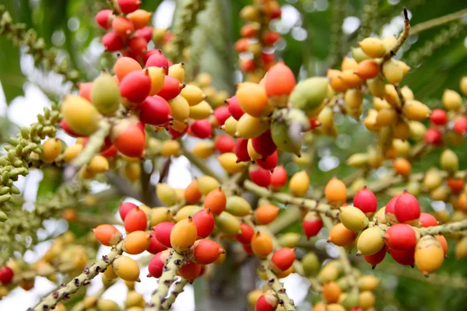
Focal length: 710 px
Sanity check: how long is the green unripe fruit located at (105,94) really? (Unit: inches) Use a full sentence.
The physical length of the green unripe fruit located at (105,94) comes to roughly 0.8 in.
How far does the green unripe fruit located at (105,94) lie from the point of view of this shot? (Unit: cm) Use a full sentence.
The z-distance from the camera to the green unripe fruit located at (105,94) is 31.1 cm.
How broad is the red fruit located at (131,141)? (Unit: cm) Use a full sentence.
Width-wise, the red fruit located at (131,141) comes in at 1.3 cm.
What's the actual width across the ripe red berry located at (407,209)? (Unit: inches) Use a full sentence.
In reality, the ripe red berry located at (407,209) is 0.5 in wide.
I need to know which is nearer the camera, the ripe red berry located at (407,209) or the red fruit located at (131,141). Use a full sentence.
Of the ripe red berry located at (407,209) and the red fruit located at (131,141), the camera is closer to the red fruit.
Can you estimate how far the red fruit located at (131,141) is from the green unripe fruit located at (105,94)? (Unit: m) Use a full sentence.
A straight line from the green unripe fruit located at (105,94) to the red fruit located at (131,141) would be 0.023 m long.
